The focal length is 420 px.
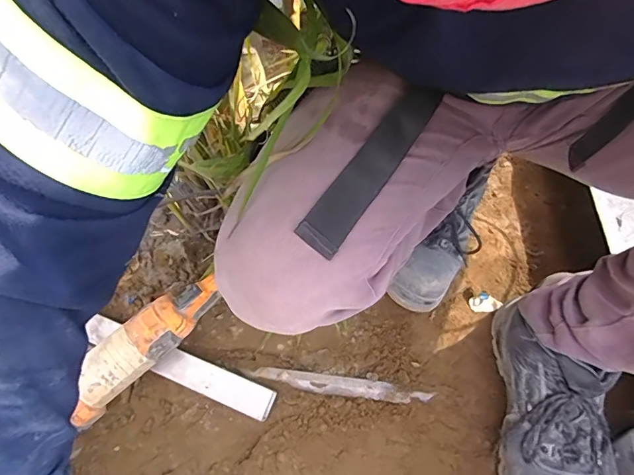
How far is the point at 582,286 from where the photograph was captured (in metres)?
0.405

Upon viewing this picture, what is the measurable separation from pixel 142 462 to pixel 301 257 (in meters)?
0.409

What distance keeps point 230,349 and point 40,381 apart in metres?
0.388

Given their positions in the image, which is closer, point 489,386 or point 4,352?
point 4,352

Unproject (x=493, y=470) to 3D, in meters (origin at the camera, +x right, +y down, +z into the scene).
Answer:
(0.205, 0.270, 0.493)

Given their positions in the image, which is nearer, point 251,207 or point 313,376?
point 251,207

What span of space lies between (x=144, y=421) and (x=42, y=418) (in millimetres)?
356

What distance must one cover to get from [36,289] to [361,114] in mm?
256

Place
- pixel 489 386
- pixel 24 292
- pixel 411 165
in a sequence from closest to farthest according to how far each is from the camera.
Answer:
pixel 24 292 → pixel 411 165 → pixel 489 386

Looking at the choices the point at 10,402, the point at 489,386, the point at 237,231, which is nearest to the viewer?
the point at 10,402

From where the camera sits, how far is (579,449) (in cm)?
43.2

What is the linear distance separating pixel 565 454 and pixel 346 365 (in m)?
0.267

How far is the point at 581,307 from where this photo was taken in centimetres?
39.5

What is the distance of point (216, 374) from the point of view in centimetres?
56.1

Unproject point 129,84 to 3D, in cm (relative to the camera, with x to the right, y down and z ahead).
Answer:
(-7.0, -5.8, 15.9)

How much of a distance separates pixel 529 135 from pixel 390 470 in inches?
15.88

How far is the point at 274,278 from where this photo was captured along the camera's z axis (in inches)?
10.99

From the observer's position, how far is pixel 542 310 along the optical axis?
1.430ft

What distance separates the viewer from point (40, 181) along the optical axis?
17.9cm

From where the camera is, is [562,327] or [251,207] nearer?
[251,207]

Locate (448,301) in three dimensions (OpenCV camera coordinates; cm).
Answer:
(19.2, 9.4, 62.2)

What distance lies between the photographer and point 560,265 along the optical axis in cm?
62.8

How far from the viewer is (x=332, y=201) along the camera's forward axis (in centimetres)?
29.7
